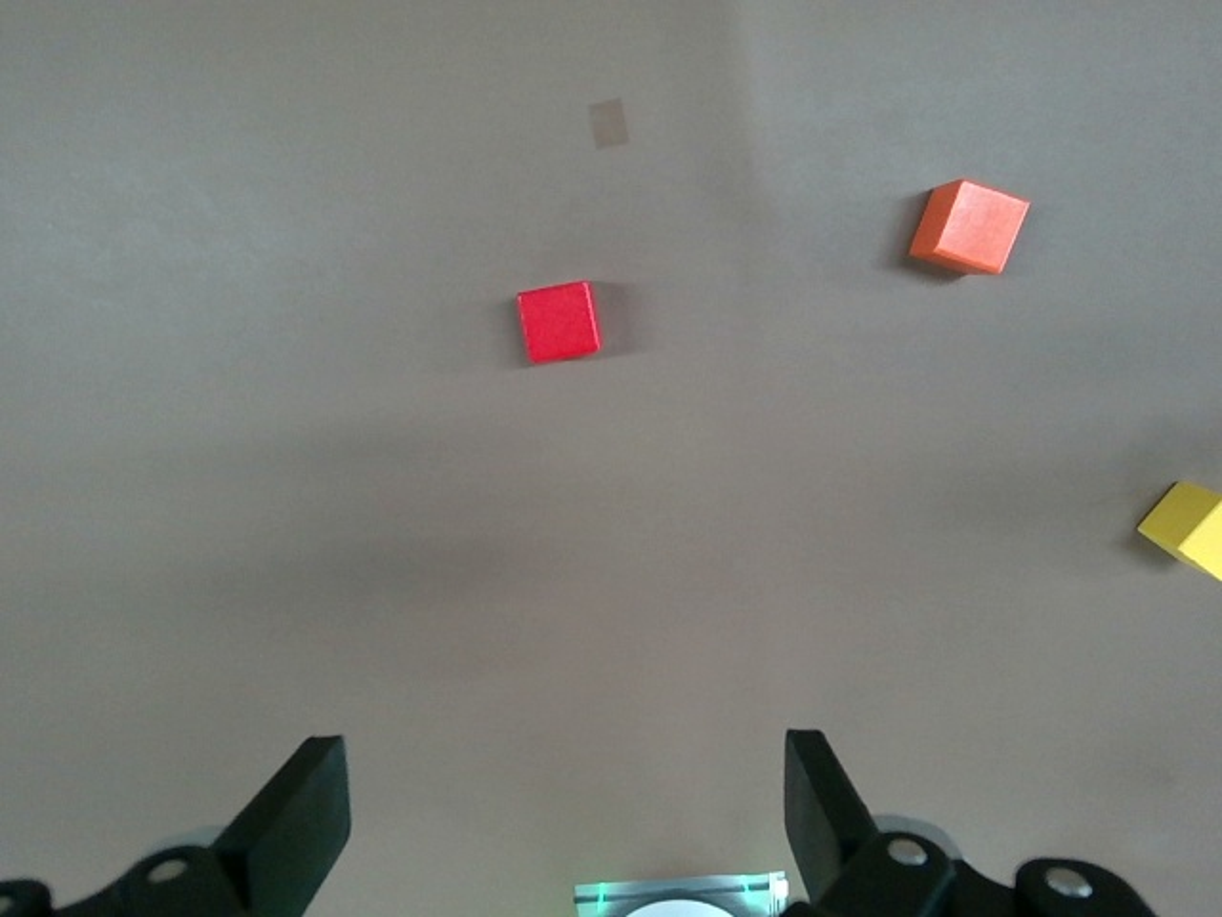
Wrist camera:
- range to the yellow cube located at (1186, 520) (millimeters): 550
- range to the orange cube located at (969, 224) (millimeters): 488
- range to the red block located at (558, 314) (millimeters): 501
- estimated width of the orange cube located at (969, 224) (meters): 0.063
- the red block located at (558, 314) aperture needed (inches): 2.0
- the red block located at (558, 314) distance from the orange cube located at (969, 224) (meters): 0.280
